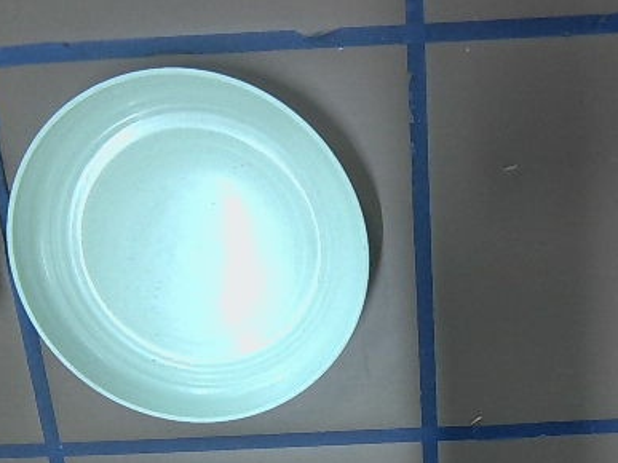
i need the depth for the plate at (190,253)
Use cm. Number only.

43.0

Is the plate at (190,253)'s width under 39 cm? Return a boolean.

true

